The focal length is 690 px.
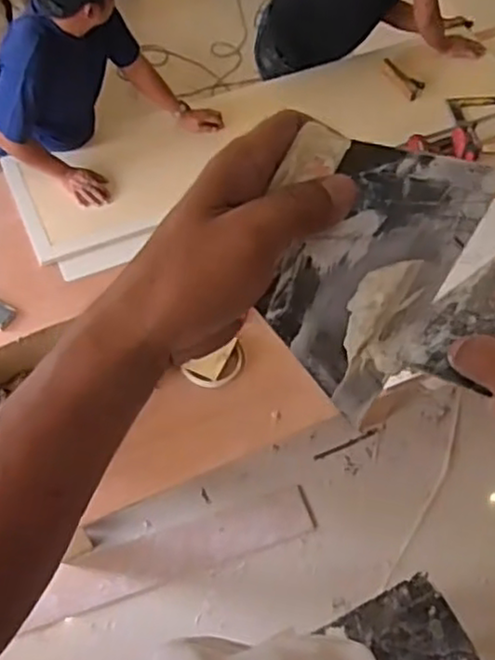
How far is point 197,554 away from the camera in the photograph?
234.2 cm

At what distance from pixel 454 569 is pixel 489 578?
11.3 centimetres

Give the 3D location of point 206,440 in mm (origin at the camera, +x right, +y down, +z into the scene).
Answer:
(-109, 292, 1810)

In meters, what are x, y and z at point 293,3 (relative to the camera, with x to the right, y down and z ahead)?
(0.162, -1.147, 2.427)

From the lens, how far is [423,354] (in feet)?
1.03

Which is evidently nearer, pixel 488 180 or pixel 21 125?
pixel 488 180

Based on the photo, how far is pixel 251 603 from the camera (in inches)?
90.08

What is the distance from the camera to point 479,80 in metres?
2.59

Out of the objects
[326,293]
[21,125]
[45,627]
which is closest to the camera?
[326,293]

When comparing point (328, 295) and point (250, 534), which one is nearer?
point (328, 295)

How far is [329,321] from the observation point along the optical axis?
32.6 centimetres

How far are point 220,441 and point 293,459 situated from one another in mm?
760

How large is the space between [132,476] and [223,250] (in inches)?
62.95

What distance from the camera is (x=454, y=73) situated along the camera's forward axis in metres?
2.57

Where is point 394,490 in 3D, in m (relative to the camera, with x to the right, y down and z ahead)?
(0.522, 0.572, 2.425)

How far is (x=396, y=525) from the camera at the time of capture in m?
2.38

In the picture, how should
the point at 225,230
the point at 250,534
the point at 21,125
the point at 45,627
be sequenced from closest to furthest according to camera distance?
1. the point at 225,230
2. the point at 21,125
3. the point at 45,627
4. the point at 250,534

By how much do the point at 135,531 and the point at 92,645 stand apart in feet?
1.23

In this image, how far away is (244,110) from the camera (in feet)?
8.35

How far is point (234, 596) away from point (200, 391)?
0.91 m

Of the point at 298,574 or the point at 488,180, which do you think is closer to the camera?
the point at 488,180

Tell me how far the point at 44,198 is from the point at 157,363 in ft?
6.37

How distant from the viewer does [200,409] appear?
1797 mm
